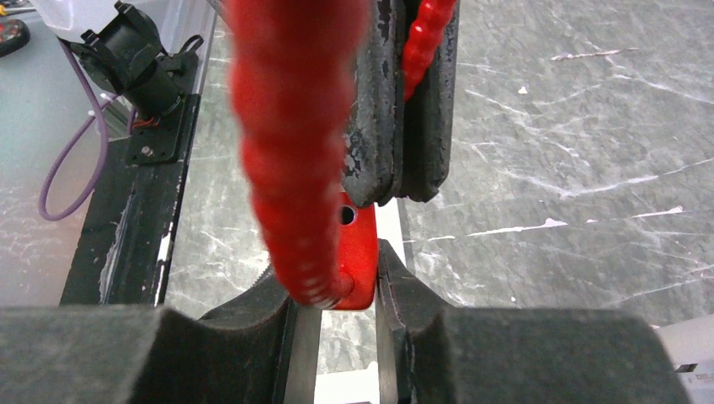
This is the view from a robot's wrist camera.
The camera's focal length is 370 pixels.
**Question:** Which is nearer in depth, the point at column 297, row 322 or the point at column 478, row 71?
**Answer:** The point at column 297, row 322.

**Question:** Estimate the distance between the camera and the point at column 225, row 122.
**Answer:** 19.6 in.

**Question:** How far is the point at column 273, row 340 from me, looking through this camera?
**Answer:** 2.7 in.

